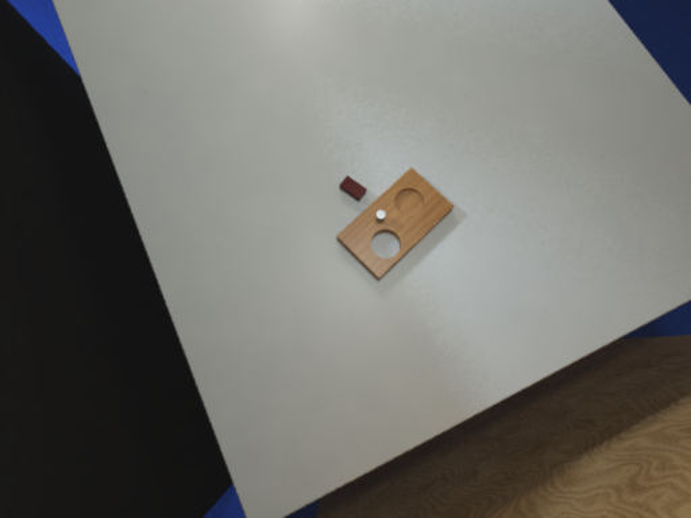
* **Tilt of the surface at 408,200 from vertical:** 90 degrees
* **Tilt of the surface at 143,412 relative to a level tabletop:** 90 degrees
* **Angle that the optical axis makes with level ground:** 76 degrees
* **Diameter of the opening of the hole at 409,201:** 0.045 m
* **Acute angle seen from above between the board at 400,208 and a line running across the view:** 44 degrees
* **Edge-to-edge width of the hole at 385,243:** 0.045 m
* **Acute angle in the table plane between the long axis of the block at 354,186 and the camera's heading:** 52 degrees
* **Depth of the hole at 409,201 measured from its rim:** 0.005 m
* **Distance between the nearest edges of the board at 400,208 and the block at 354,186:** 0.019 m
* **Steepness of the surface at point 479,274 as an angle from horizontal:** 0 degrees
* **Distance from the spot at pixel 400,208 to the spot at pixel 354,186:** 0.078 m
